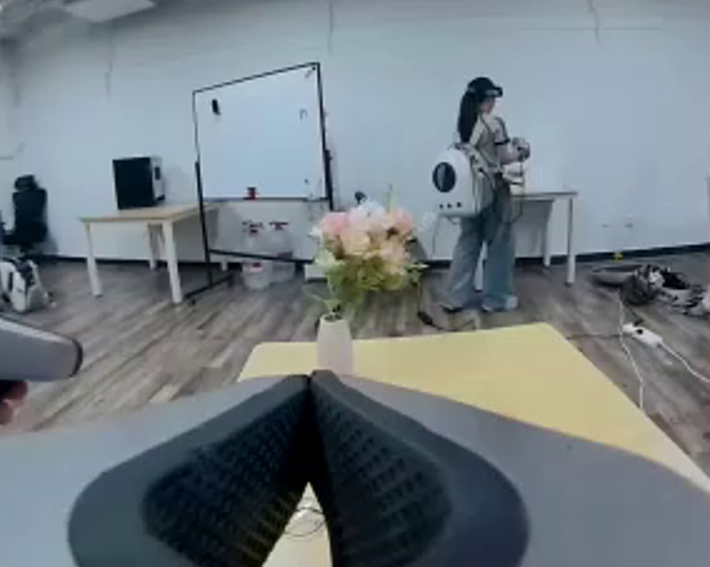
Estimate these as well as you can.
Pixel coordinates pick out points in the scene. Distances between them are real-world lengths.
As the crow flies, pixel x=246, y=503 to pixel x=156, y=295 is 11.5 ft.
The depth of pixel x=156, y=295 is 10.3 ft.
Checking pixel x=246, y=503 against pixel x=618, y=161, the one with less depth is pixel x=246, y=503.
When pixel x=531, y=136 and pixel x=363, y=231 are compared by distance to the camera, the closer is pixel x=363, y=231.
The camera sees pixel x=48, y=31 at a depth of 10.3 ft.
